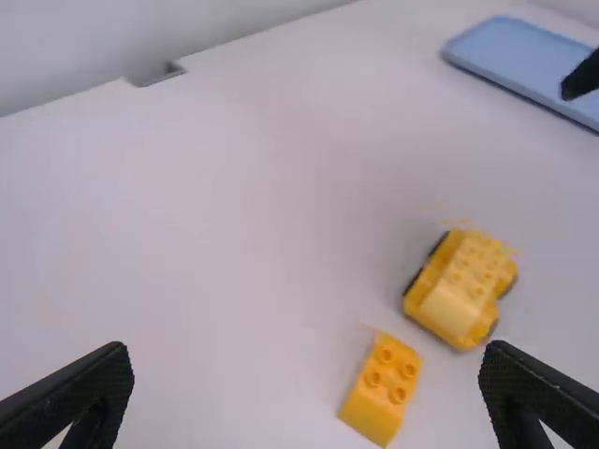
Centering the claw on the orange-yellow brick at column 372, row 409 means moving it 1.4 inches to the right and 4.4 inches down.
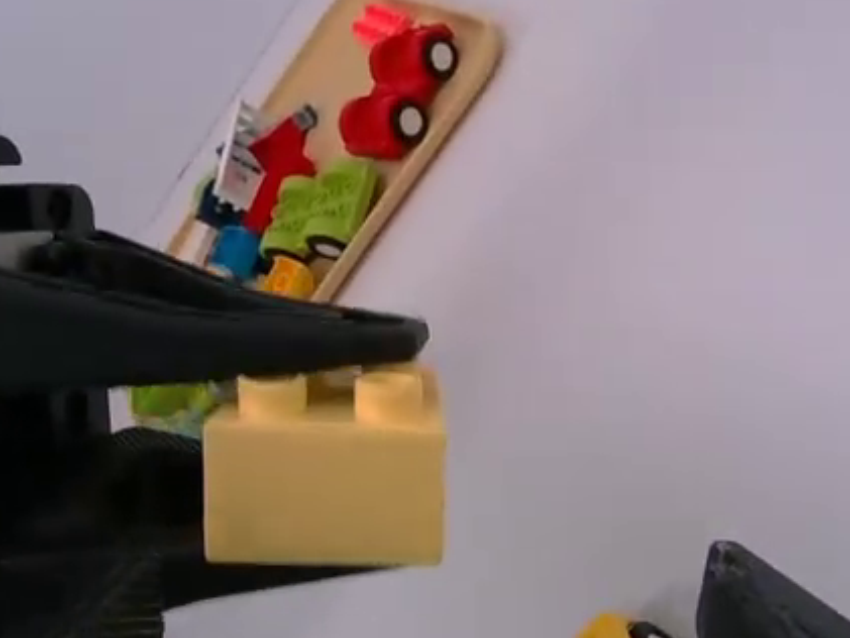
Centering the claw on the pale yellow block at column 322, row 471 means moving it 0.5 inches to the left and 0.3 inches up.
